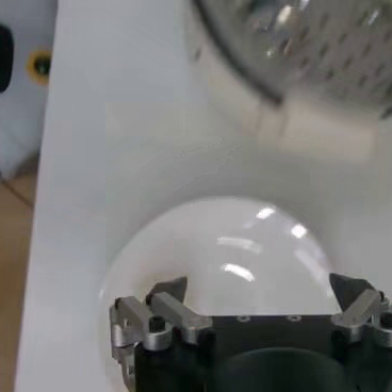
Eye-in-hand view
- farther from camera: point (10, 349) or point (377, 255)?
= point (10, 349)
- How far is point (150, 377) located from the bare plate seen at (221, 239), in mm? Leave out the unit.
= 320
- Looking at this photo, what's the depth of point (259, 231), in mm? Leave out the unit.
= 455
